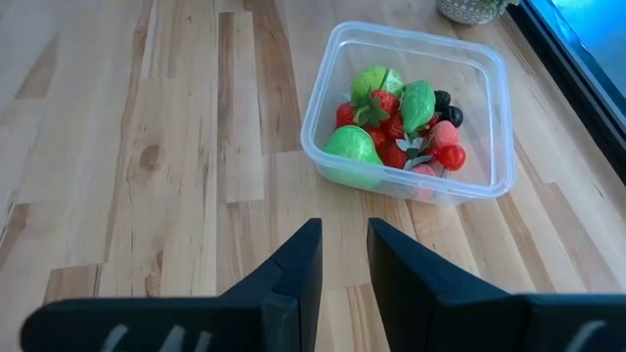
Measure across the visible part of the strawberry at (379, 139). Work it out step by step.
True span: about 2.3 cm
Edges: (372, 127), (384, 147)
Apparent span = sqrt((384 - 372)^2 + (147 - 127)^2) = 23 px
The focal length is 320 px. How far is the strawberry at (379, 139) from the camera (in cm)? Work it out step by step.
Distance from the camera = focal length * true span / apparent span = 320 * 2.3 / 23 = 32.0 cm
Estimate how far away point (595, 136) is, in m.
0.353
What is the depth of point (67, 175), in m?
0.287
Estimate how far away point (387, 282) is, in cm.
8.4
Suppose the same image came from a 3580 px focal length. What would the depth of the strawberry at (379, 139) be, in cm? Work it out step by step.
Distance from the camera = focal length * true span / apparent span = 3580 * 2.3 / 23 = 358.0 cm
